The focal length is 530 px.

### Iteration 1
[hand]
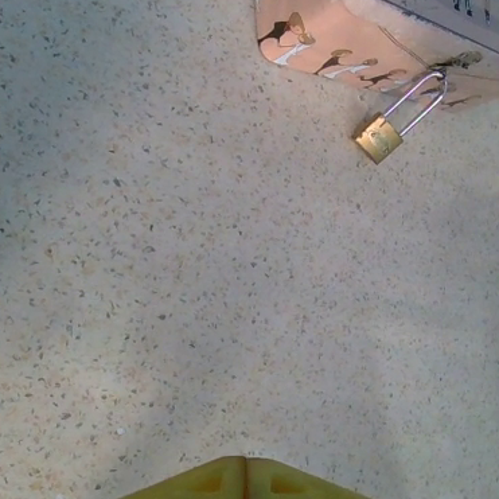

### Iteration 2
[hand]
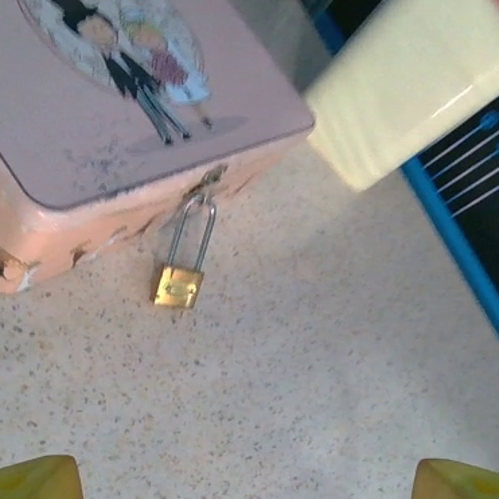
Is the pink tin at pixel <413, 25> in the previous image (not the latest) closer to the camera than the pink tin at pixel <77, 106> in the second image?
no
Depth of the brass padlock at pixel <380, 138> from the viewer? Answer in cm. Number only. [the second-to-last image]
37.6
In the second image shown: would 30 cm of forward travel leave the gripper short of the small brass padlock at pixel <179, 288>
no
